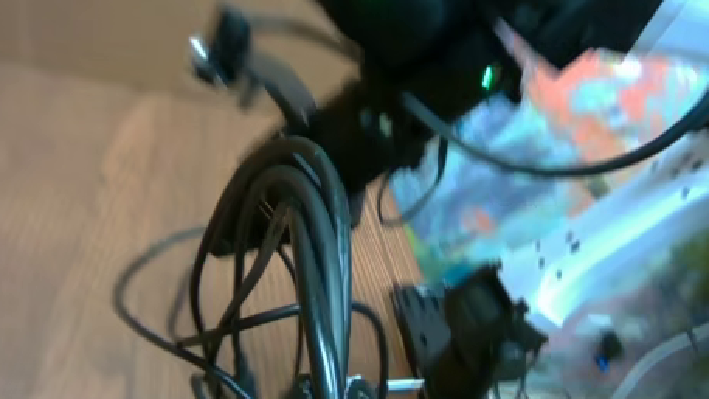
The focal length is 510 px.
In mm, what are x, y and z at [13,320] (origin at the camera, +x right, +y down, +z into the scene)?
(-319, 113, 455)

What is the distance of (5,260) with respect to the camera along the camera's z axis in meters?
0.503

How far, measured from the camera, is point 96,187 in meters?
0.629

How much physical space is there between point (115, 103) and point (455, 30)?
0.685 metres

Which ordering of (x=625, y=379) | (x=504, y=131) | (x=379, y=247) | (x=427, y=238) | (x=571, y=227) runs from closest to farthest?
(x=571, y=227) → (x=379, y=247) → (x=504, y=131) → (x=427, y=238) → (x=625, y=379)

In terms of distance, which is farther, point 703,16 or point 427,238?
point 427,238

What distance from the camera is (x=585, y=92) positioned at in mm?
998

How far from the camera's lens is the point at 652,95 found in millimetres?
1019

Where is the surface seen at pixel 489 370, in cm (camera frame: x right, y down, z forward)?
(11.6, 14.7, 42.8)

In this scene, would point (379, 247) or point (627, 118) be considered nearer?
point (379, 247)

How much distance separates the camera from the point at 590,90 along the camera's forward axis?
1000 mm

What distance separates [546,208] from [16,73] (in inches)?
42.28

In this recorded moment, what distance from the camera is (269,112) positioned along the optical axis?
0.918 meters

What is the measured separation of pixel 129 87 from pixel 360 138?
69.1 cm

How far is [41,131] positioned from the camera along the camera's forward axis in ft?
2.219

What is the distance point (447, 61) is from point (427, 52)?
0.011 m

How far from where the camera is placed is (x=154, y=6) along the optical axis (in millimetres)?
764

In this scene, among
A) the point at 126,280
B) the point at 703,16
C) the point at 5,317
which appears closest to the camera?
the point at 703,16

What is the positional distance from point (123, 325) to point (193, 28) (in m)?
0.495

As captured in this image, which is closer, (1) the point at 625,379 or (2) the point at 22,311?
(2) the point at 22,311

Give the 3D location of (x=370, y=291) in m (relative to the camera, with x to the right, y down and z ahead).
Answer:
(0.019, 0.117, 0.639)

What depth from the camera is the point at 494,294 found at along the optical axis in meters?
0.438

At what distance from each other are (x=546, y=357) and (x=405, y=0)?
5.489 feet
